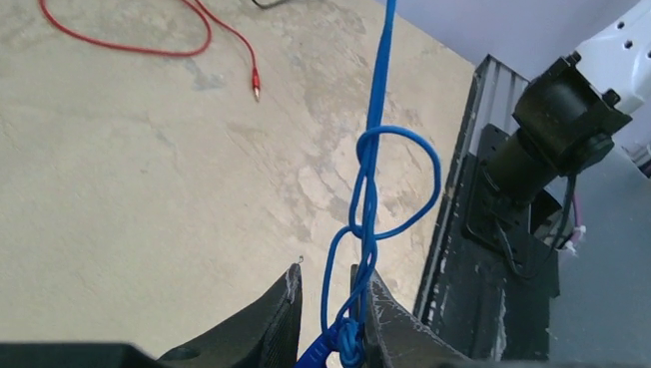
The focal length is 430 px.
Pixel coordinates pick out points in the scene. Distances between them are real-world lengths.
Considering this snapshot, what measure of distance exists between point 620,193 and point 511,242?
28.6 cm

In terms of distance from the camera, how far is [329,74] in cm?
48.1

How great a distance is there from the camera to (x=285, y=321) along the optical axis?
0.096m

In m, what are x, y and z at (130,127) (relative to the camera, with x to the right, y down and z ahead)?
(-0.147, -0.043, 0.337)

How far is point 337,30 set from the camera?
21.62 inches

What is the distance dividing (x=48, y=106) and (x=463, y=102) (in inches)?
17.96

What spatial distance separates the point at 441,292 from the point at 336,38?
340mm

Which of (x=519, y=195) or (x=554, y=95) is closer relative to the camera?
(x=554, y=95)

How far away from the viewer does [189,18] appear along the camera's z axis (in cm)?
44.5

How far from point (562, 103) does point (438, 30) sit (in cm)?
35.8

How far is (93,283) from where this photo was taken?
257 mm

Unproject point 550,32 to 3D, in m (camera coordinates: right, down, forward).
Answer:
(0.334, -0.225, 0.619)

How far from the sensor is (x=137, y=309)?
25.6cm

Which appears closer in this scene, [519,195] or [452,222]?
[452,222]

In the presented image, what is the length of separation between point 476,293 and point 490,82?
0.381m

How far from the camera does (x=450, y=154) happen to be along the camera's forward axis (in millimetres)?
479

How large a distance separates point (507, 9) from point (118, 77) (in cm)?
53.4

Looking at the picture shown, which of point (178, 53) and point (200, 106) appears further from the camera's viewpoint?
point (178, 53)

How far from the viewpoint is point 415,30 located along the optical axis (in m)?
0.640

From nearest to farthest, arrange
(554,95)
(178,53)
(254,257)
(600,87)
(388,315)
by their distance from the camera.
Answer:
(388,315) < (254,257) < (600,87) < (554,95) < (178,53)

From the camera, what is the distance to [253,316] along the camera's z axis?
0.319 ft

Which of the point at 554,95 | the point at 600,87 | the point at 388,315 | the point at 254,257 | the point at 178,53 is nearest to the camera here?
the point at 388,315

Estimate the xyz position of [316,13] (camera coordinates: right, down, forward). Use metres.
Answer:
(-0.011, -0.215, 0.552)
